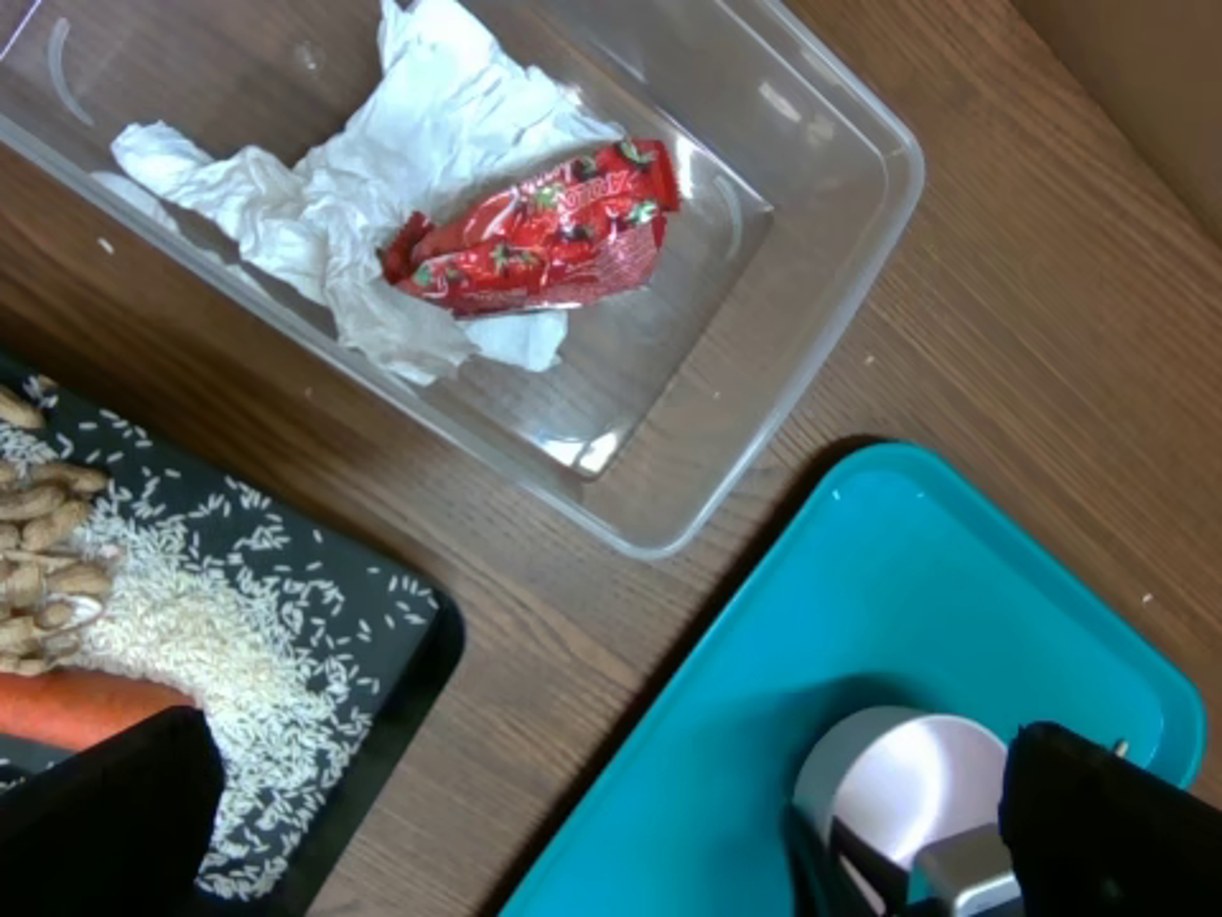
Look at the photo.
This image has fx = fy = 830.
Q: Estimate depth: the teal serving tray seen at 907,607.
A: 0.431 metres
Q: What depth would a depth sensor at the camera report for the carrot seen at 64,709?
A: 0.321 metres
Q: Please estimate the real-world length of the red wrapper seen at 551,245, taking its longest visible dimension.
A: 0.114 metres
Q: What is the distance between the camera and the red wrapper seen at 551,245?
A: 0.309 metres
